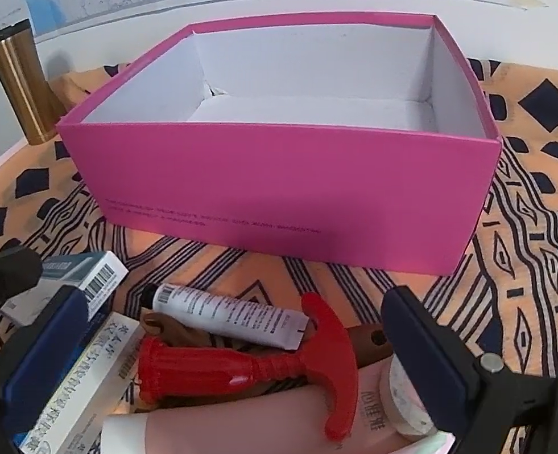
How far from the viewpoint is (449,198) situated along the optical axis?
0.558 feet

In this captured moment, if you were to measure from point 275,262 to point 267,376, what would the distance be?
0.098m

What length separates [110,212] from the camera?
27.5 cm

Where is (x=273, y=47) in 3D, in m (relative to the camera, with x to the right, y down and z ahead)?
(-0.002, -0.203, 0.362)

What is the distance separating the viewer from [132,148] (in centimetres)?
20.5

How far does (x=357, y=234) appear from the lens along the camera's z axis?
8.22 inches

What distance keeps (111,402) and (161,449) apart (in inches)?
2.16

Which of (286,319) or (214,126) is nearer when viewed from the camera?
(214,126)

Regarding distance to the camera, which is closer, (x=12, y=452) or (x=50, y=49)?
(x=12, y=452)

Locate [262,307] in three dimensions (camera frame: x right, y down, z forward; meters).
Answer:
(-0.009, 0.047, 0.203)

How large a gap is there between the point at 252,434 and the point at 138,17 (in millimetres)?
521

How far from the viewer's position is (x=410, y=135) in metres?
0.151

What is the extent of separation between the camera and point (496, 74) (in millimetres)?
317

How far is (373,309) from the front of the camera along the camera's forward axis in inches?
8.16

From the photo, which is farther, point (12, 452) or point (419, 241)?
point (419, 241)

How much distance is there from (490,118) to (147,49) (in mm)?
479

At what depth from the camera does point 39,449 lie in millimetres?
122
